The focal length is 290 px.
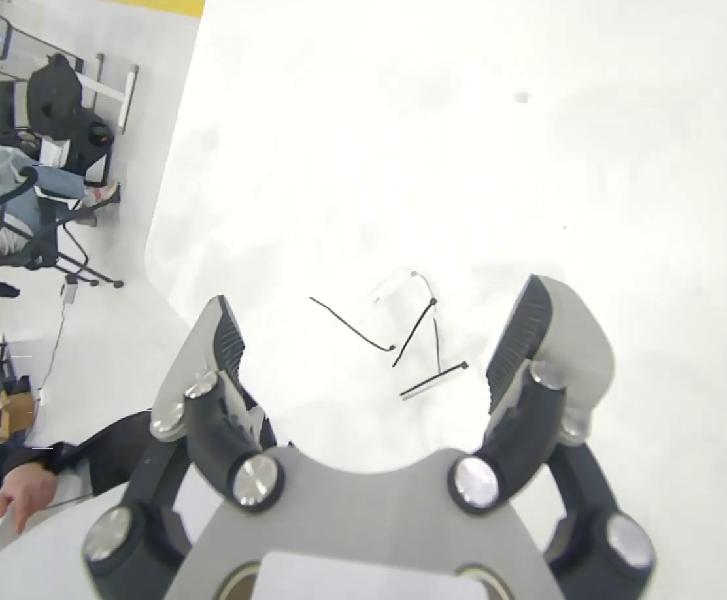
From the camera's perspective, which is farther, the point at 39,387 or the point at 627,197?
the point at 39,387

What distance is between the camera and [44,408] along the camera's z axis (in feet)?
10.564

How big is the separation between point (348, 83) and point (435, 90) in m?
0.105

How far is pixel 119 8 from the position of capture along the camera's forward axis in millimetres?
2099

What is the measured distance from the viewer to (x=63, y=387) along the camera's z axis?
9.617ft

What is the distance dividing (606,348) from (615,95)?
0.213 metres

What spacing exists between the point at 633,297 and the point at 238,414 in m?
0.237

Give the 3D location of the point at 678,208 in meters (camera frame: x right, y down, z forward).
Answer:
(0.194, -0.057, 0.170)

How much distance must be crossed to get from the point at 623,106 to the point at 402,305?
8.42 inches

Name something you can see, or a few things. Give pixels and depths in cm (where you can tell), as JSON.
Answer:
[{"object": "zip ties", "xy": [414, 334]}, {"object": "pale strip", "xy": [393, 283], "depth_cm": 28.0}]

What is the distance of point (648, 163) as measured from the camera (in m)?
0.175

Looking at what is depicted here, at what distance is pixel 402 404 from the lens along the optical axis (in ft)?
0.929

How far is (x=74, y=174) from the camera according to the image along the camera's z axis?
2.105 m

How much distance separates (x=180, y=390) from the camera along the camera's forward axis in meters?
0.084

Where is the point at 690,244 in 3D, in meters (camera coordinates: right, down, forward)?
(0.198, -0.034, 0.169)

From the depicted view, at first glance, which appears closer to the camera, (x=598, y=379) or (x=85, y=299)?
(x=598, y=379)

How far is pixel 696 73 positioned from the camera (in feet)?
0.518

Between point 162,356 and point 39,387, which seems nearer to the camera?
point 162,356
